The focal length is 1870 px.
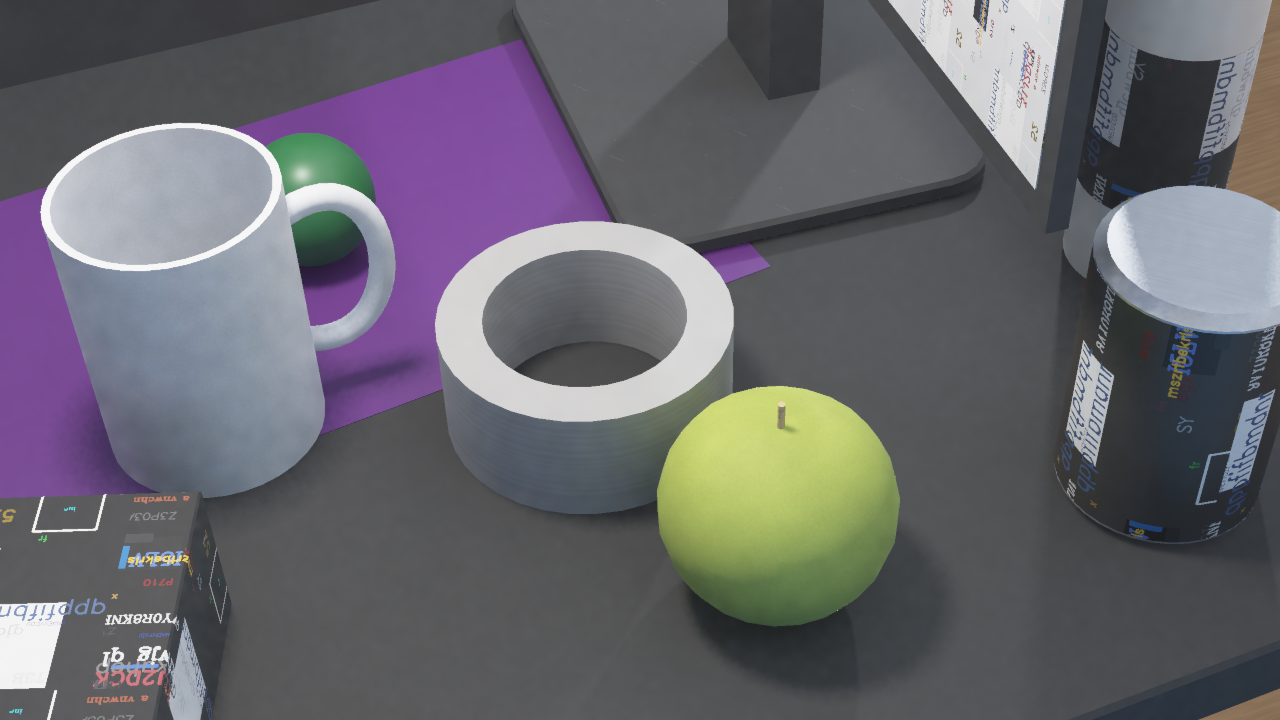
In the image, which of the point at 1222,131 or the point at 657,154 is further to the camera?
the point at 657,154

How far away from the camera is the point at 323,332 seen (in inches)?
28.16

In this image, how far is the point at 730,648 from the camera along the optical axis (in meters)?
0.640

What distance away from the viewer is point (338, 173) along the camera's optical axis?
758 mm

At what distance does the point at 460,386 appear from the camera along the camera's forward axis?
67.1cm

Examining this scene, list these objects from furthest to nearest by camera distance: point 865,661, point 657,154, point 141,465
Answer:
point 657,154 > point 141,465 > point 865,661

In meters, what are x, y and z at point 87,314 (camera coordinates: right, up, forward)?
(-0.190, 0.016, 0.644)

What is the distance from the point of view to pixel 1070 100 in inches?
21.63

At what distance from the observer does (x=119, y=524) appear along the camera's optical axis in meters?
0.607

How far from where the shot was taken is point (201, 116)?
2.861 feet

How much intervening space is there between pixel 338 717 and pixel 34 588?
0.351 feet

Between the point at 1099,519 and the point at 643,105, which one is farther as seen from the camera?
the point at 643,105

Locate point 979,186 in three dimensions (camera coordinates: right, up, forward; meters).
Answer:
(0.149, 0.076, 0.821)

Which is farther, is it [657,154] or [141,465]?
[657,154]

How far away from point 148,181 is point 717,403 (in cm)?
22.9

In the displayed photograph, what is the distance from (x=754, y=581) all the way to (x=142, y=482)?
0.801ft

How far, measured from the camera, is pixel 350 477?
702mm

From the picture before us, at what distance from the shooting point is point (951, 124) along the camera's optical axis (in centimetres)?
83.7

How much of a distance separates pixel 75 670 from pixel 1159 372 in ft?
1.165

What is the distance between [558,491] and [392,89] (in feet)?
0.932

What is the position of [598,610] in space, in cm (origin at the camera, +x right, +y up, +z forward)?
(-1.4, -8.7, 65.3)

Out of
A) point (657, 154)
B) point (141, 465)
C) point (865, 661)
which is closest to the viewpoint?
point (865, 661)

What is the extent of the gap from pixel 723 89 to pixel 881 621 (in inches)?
12.07
